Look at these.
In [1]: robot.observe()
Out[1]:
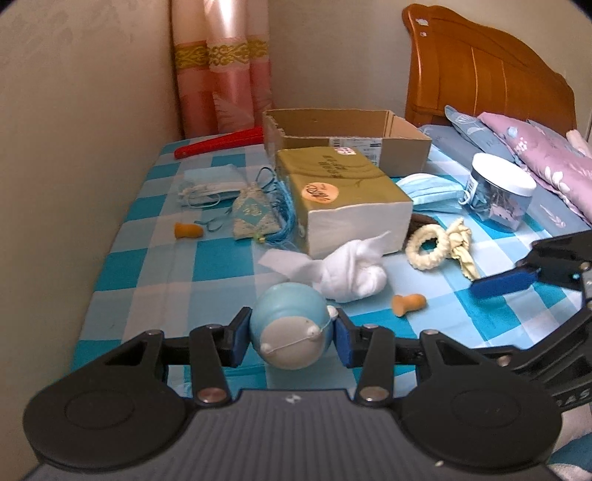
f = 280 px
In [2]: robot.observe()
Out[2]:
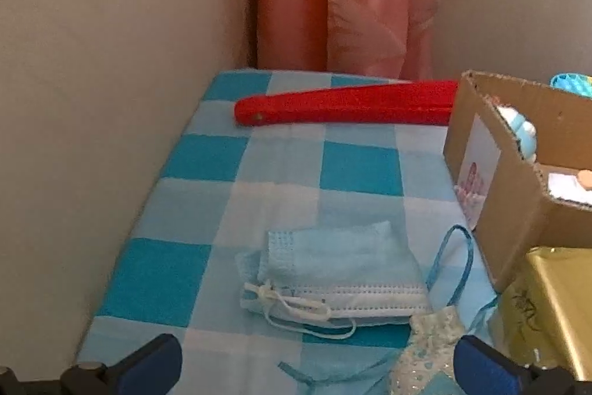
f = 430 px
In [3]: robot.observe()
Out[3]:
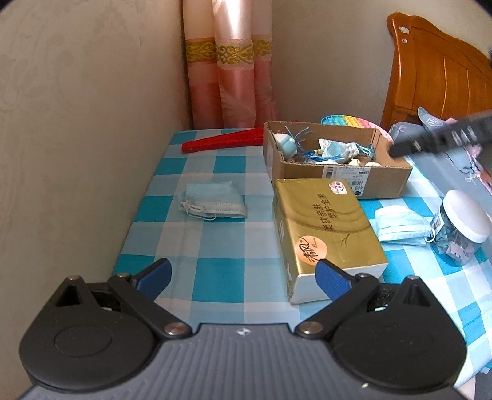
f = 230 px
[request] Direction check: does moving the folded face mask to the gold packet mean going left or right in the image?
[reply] right
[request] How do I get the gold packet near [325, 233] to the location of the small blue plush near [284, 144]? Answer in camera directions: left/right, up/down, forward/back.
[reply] left by 0.5 inches, up by 5.0 inches, forward by 6.0 inches
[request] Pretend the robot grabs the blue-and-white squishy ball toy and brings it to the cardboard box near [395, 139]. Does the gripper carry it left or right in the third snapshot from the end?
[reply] right
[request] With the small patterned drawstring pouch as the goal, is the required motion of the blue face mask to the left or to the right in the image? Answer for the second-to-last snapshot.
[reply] right
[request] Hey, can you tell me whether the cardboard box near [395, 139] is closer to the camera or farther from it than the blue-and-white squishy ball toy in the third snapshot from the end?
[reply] farther
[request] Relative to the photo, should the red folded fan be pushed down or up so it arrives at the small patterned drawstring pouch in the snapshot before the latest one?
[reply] down
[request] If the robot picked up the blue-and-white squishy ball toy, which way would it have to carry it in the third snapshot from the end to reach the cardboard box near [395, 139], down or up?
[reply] up
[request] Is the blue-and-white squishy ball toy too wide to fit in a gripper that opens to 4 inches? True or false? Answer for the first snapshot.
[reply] false
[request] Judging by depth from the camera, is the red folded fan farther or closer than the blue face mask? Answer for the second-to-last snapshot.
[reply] farther
